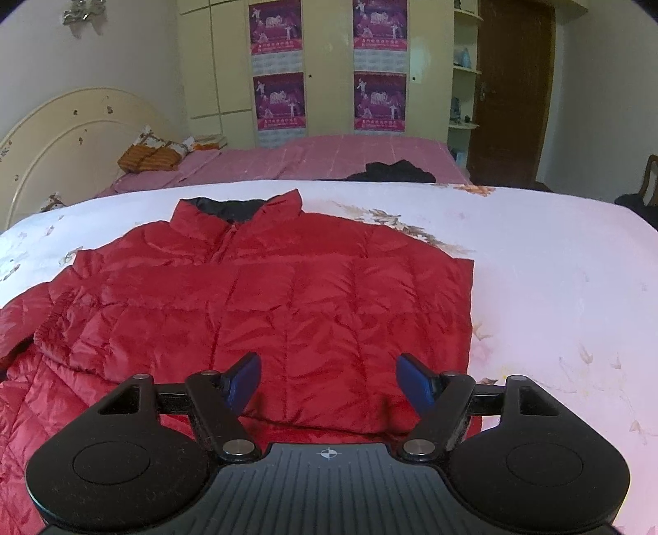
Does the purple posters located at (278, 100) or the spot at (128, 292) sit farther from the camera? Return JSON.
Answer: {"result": "purple posters located at (278, 100)"}
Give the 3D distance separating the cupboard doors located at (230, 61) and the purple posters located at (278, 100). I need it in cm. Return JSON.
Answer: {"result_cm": 49.5}
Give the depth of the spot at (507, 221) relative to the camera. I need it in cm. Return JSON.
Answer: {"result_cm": 39.9}
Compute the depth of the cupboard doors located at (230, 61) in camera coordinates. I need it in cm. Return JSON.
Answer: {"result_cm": 171.7}
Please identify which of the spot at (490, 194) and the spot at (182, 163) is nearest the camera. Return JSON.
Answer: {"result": "spot at (490, 194)"}
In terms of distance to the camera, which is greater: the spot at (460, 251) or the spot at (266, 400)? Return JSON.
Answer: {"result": "spot at (460, 251)"}
